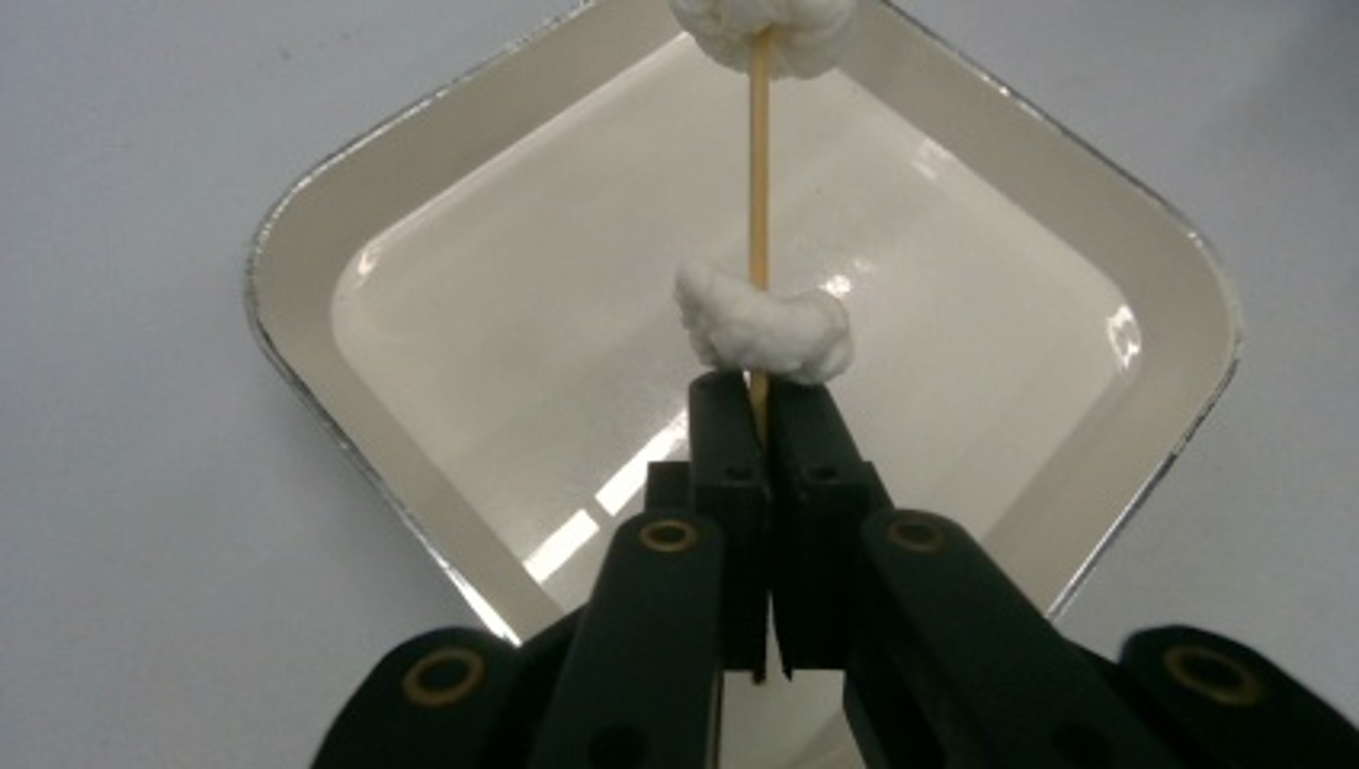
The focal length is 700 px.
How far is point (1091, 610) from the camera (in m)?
0.130
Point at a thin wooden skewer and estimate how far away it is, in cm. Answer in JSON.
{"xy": [761, 40], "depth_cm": 8.9}
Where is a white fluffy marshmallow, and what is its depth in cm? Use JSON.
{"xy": [758, 331], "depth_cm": 7.5}
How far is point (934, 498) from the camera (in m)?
0.134
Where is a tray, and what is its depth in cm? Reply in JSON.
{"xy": [466, 315], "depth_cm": 14.3}
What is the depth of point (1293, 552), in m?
0.137
